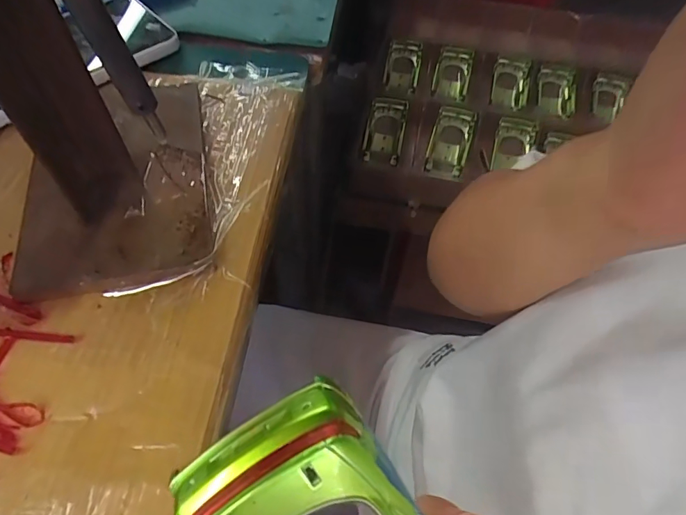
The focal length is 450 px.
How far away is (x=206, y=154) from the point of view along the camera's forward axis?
0.928 feet

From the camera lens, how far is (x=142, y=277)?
23.1 centimetres

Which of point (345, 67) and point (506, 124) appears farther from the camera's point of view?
point (345, 67)

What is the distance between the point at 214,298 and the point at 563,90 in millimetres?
671

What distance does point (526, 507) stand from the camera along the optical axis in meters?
0.21

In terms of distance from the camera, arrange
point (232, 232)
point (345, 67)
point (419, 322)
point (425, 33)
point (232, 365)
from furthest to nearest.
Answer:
point (345, 67) → point (419, 322) → point (425, 33) → point (232, 232) → point (232, 365)

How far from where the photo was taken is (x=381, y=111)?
64.5 centimetres

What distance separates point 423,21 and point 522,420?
795 millimetres

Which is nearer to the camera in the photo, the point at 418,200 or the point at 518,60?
the point at 418,200

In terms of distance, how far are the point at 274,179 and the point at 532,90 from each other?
0.58 m

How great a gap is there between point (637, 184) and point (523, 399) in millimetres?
145

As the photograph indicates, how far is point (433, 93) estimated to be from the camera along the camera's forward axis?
2.249ft

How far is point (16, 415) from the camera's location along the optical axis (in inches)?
7.71

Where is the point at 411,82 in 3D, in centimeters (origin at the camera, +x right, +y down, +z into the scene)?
(11.0, -28.3, 72.8)

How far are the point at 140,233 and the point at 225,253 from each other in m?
0.05

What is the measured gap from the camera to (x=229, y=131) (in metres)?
0.30

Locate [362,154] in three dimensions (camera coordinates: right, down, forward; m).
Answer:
(0.026, -0.140, 0.607)

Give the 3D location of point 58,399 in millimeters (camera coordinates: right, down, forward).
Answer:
(-131, 65, 203)

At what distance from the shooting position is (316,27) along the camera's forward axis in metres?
0.37

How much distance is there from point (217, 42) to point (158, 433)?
0.948 feet

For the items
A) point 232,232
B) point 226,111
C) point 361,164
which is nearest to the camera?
point 232,232

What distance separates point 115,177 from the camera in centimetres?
24.6

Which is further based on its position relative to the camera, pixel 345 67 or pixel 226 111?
pixel 345 67
